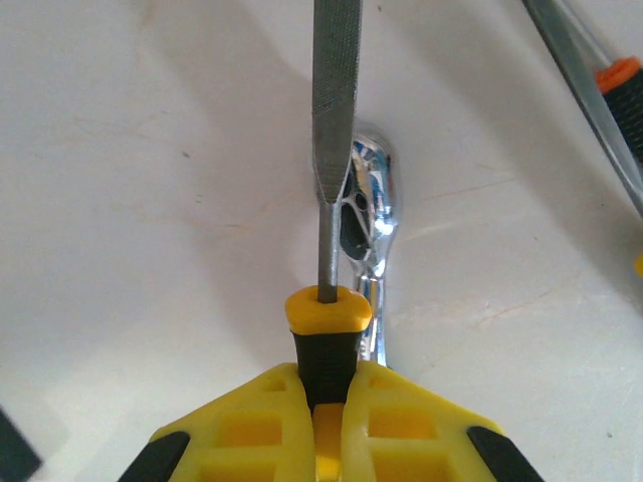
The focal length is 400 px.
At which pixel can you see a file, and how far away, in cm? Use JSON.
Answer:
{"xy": [334, 100], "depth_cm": 7.1}

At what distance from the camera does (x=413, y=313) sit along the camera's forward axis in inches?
5.64

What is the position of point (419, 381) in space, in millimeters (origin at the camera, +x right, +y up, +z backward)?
(38, -55, -153)

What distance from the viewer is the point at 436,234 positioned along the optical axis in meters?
0.131

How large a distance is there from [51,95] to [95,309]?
9.0 cm

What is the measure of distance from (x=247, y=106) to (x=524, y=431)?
15.8 cm

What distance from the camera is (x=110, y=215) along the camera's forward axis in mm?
155

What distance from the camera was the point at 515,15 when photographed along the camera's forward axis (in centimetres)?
10.5

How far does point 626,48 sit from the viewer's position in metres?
0.103

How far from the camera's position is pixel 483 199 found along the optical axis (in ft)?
0.406

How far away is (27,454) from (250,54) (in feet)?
0.821

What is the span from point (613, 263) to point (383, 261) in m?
0.072

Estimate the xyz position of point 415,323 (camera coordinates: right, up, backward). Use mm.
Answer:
(34, -30, -144)

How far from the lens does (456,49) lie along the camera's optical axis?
111 millimetres

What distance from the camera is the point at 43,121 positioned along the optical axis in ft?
0.478

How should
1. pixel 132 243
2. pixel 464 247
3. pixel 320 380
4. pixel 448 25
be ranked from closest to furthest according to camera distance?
1. pixel 320 380
2. pixel 448 25
3. pixel 464 247
4. pixel 132 243

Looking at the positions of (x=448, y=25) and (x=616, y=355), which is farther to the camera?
(x=616, y=355)

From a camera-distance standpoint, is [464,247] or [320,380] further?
[464,247]
